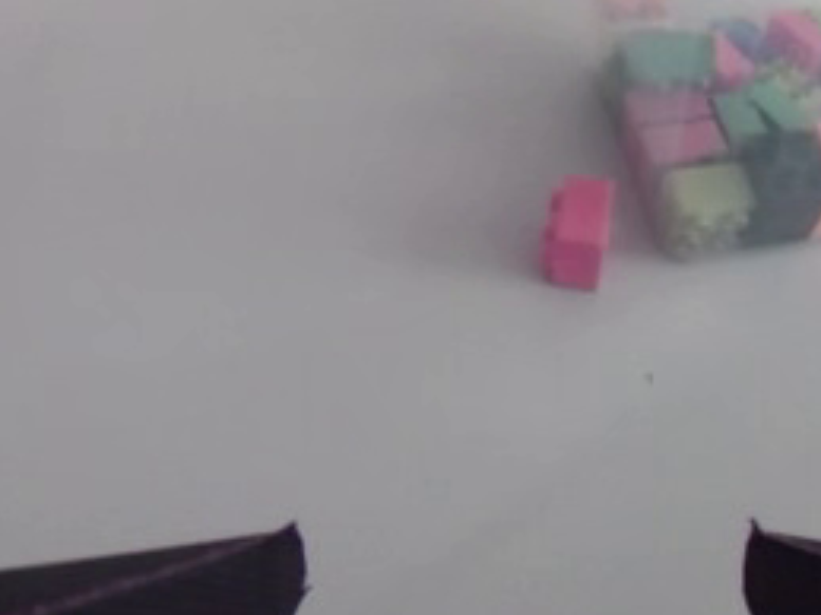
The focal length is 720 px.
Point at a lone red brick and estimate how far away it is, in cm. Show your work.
Position in the image: (575, 233)
Endpoints: (567, 285), (585, 176)
Size in the image = √((585 - 567)² + (285 - 176)²) = 110 px
Real size ≈ 4.3 cm
Distance from the camera = focal length · real size / size in the image = 720 · 4.3 / 110 = 28.1 cm
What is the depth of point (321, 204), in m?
0.30
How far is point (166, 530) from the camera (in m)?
0.24
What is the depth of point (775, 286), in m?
0.29
